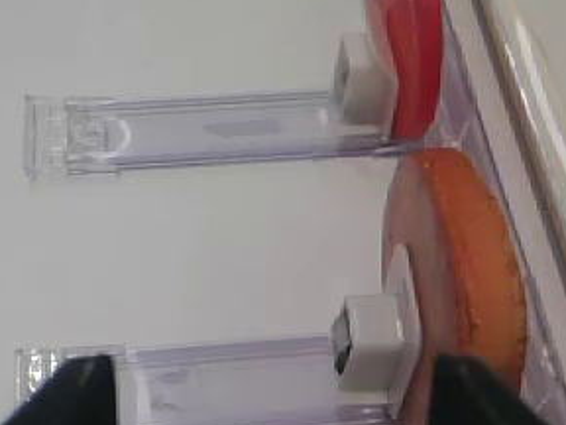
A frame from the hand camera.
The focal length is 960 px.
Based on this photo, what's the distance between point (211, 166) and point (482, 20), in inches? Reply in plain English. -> The estimated distance from point (482, 20) to point (211, 166) is 5.7 in.
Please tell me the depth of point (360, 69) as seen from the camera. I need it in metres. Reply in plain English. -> The estimated depth of point (360, 69) from the camera is 0.372 m.
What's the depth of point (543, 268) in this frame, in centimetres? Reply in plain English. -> Along the camera's viewing axis, point (543, 268) is 36.9 cm out.
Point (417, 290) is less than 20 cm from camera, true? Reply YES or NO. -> NO
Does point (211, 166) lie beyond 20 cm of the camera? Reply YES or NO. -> YES
